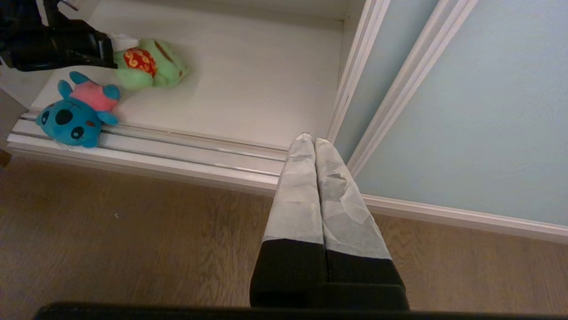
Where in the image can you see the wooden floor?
(133,249)

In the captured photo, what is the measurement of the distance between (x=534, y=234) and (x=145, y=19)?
51.79 inches

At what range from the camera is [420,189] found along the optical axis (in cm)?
62.2

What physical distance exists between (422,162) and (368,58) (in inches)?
9.74

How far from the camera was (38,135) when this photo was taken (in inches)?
28.92

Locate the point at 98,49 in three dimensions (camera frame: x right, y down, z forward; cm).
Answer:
(-36.4, -21.8, 54.3)

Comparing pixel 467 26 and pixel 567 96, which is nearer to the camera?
pixel 467 26

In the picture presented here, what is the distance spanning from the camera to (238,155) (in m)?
0.747

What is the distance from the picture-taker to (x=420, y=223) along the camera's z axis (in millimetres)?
789

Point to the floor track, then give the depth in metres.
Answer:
(200, 155), 0.741 metres

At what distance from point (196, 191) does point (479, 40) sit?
2.272 feet

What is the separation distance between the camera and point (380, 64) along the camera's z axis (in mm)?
363

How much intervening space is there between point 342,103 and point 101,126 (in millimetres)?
626

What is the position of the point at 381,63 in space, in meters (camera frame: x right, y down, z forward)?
(0.122, -0.125, 0.360)

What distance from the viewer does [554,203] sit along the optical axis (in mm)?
592

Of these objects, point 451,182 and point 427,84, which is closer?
point 427,84

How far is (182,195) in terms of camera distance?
0.770 metres

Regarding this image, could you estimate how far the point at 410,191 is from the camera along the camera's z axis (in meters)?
0.641

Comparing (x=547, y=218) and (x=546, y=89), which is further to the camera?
(x=547, y=218)
